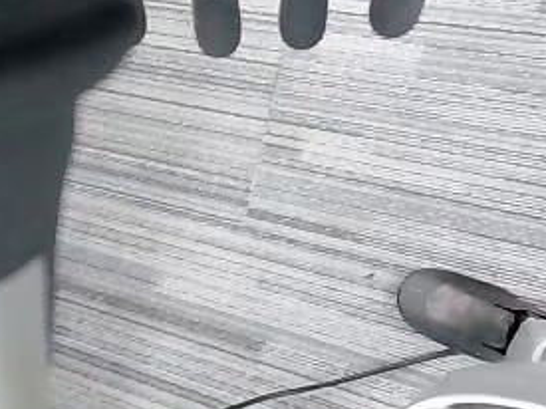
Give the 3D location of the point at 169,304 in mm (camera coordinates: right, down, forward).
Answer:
(-112, 109, 670)

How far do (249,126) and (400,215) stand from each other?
182 mm

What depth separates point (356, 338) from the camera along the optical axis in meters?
0.628

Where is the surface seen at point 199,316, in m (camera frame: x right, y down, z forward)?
(-0.079, 0.120, 0.662)

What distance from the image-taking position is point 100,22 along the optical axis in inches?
2.48

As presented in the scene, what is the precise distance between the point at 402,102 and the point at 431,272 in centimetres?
17.2

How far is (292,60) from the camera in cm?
68.1

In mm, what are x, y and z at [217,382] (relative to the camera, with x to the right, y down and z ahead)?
(-59, 186, 652)

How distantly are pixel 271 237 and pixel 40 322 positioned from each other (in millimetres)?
577

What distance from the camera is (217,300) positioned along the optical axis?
0.660 m

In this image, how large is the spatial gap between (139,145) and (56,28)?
659 mm

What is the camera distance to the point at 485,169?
627 mm

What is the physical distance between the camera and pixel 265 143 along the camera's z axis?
673mm

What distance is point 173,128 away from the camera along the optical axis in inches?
27.47

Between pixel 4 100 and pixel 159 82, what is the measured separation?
0.675m

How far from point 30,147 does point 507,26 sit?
0.652m

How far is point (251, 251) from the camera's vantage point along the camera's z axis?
2.159 feet

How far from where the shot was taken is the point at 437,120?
0.642 m
